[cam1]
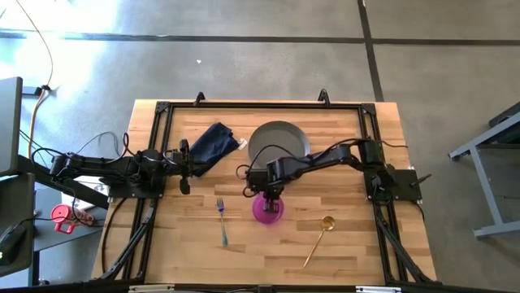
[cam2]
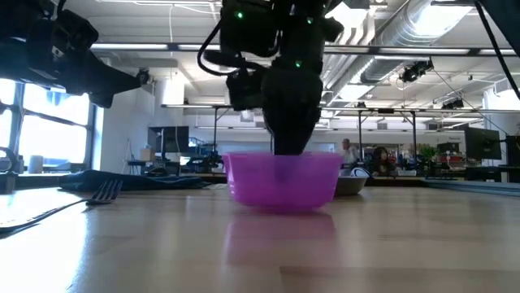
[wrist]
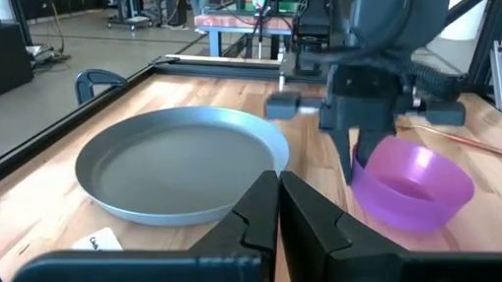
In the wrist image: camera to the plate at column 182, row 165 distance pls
approx. 0.419 m
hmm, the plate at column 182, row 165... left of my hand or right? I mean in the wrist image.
left
